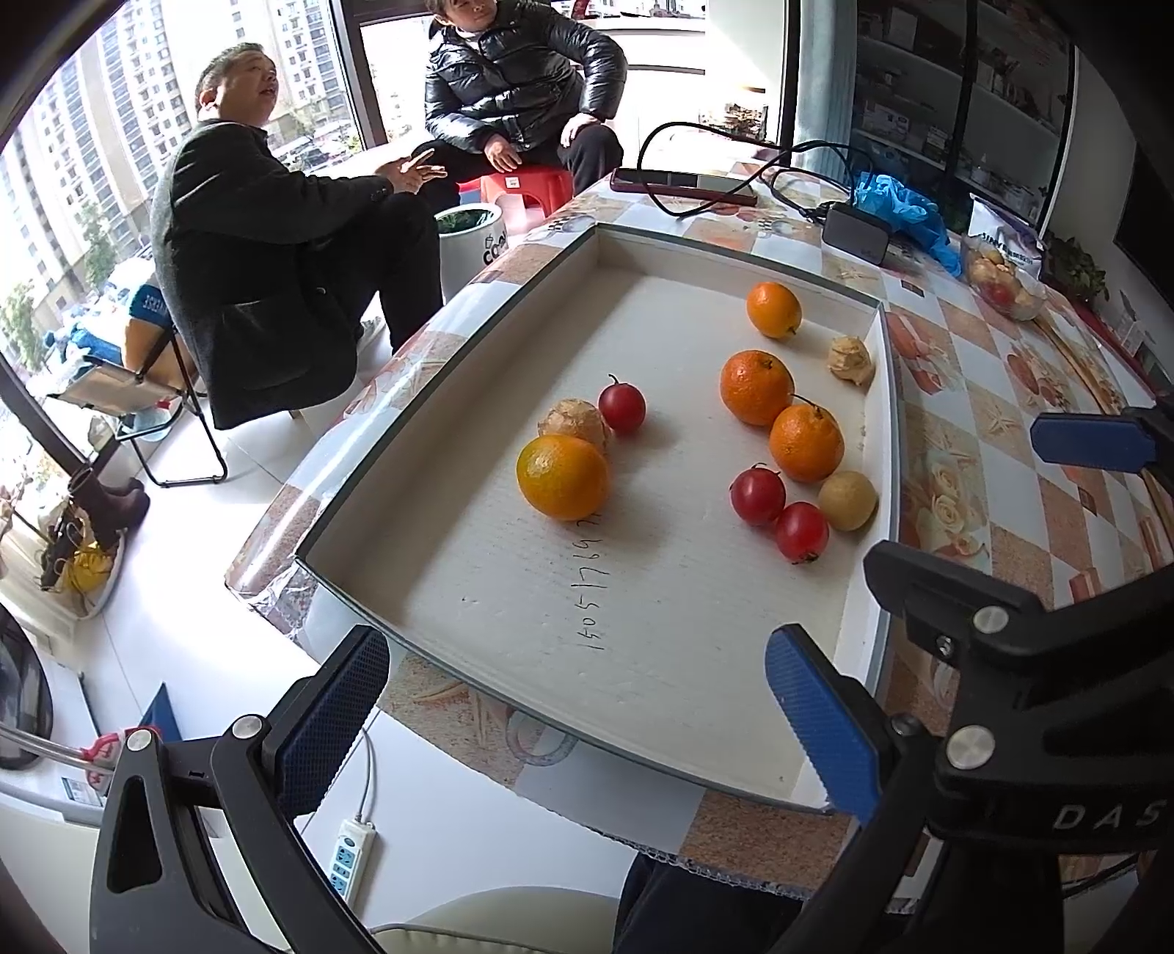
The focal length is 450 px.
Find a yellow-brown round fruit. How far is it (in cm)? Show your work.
Location: (564, 478)
Edge pixels: (516, 477), (609, 477)
Apparent size = 609 - 516 = 93 px
True size ≈ 3.6 cm
Depth = focal length × true size / apparent size = 450 × 3.6 / 93 = 17.4 cm
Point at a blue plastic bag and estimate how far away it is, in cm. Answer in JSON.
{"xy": [886, 197], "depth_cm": 32.8}
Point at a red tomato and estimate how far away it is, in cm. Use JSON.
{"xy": [800, 534], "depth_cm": 16.0}
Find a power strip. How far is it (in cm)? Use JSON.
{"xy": [352, 846], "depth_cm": 55.8}
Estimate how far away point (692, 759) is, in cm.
13.6
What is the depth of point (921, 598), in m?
0.07
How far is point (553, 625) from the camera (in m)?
0.17
